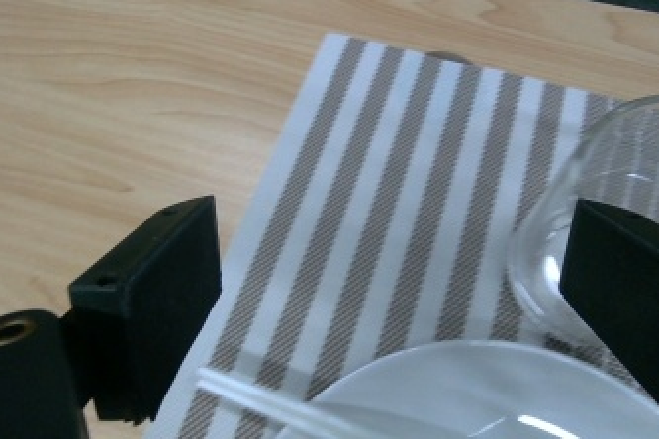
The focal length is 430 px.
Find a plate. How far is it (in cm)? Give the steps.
Position in the image: (485, 390)
Opposite edges: (327, 389), (630, 389)
Size in the image = 630 - 327 = 303 px
Real size ≈ 11.4 cm
Distance from the camera = focal length · real size / size in the image = 430 · 11.4 / 303 = 16.2 cm
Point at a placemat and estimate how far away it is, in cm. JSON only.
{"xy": [428, 141], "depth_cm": 22.6}
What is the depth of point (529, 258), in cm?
19.4
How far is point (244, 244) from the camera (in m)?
0.211
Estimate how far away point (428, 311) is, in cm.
19.4
